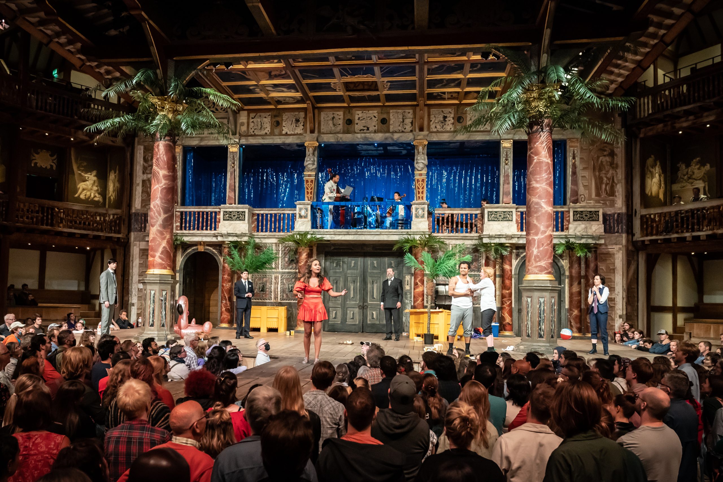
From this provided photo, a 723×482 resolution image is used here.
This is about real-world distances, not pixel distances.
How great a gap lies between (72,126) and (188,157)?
3467mm

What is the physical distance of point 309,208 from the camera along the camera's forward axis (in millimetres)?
16328

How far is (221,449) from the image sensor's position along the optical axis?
285 centimetres

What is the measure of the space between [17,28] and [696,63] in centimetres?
1937

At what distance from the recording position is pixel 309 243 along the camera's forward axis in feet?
53.3

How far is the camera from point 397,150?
1814 cm

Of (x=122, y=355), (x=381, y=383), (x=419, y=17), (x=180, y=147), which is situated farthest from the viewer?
(x=180, y=147)

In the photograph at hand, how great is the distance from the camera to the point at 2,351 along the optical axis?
16.9 feet

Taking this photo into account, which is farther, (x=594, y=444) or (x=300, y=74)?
(x=300, y=74)

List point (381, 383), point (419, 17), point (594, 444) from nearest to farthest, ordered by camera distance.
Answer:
1. point (594, 444)
2. point (381, 383)
3. point (419, 17)

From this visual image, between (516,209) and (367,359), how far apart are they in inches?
435

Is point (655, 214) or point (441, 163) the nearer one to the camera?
point (655, 214)

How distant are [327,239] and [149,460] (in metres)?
14.1

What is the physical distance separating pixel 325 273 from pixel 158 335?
270 inches

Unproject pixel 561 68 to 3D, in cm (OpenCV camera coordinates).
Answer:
(349, -301, 947)

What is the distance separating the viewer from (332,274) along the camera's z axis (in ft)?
54.9

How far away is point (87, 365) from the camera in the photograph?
14.8ft

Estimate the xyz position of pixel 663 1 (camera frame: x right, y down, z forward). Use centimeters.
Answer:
(652, -517, 1169)

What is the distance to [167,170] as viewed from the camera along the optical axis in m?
11.0

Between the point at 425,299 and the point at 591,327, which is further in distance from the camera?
the point at 425,299

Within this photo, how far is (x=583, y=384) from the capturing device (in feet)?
8.34

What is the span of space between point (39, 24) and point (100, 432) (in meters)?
12.5

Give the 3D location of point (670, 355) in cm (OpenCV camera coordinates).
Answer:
(535, 198, 937)
